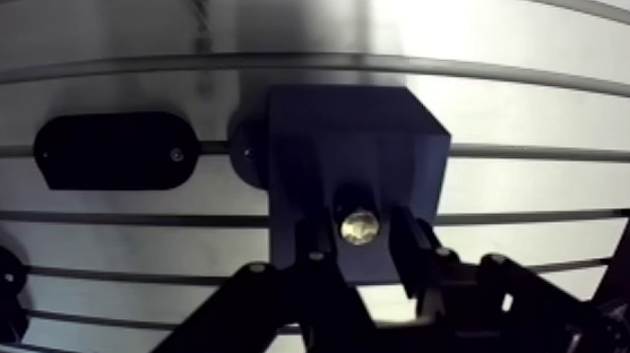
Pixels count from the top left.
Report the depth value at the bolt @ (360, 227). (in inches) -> 7.0 in
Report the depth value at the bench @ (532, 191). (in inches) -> 10.7 in
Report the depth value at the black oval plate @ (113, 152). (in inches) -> 8.8 in
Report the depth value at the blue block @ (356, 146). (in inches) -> 6.8 in
